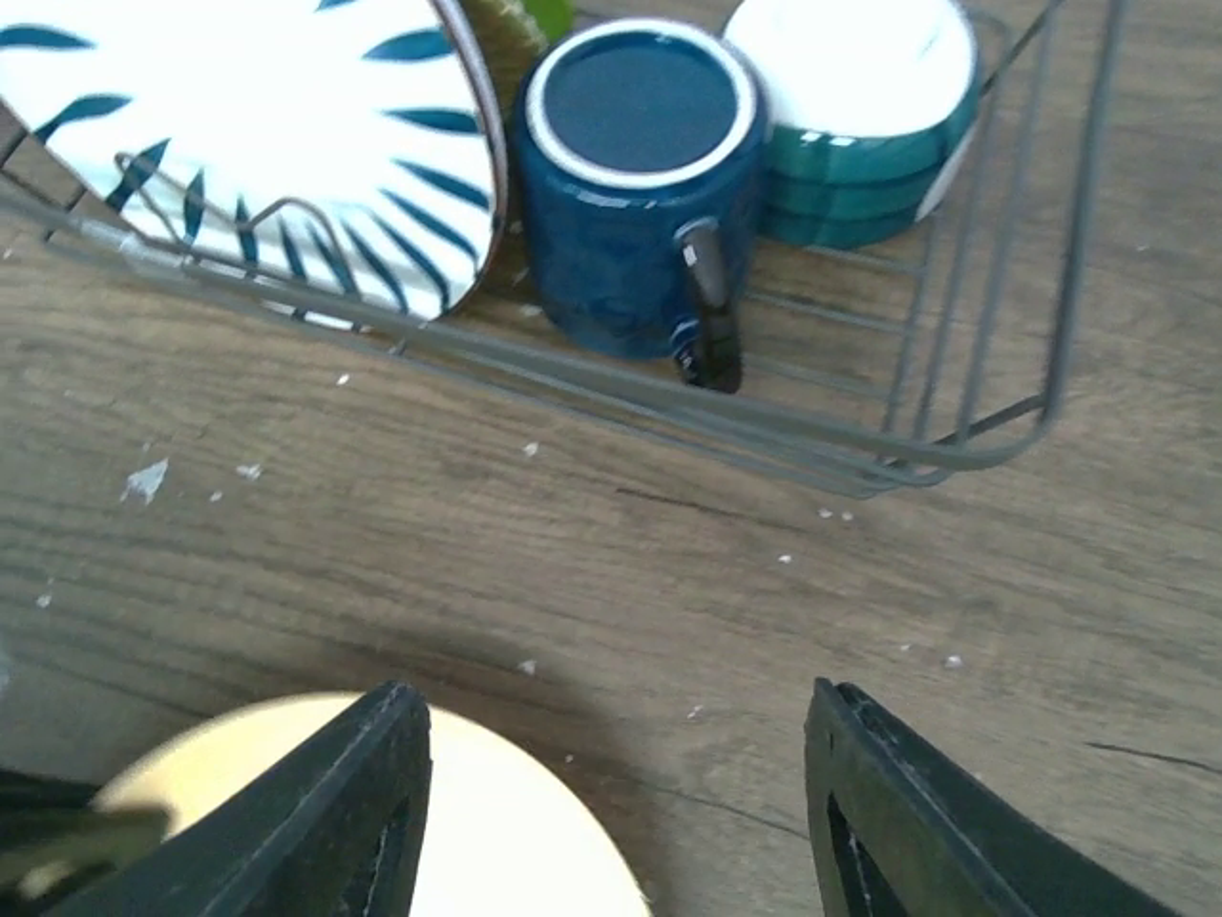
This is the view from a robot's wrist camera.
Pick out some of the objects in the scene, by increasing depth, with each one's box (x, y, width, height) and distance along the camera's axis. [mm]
blue mug: [512, 17, 257, 375]; 225 mm
cream plate: [95, 693, 554, 224]; 233 mm
white blue patterned plate: [0, 0, 508, 319]; 247 mm
cream plate: [724, 0, 252, 138]; 265 mm
green bowl: [768, 78, 212, 107]; 270 mm
green bowl: [766, 164, 175, 56]; 277 mm
green bowl: [760, 208, 156, 42]; 297 mm
gray wire dish rack: [0, 0, 1128, 499]; 315 mm

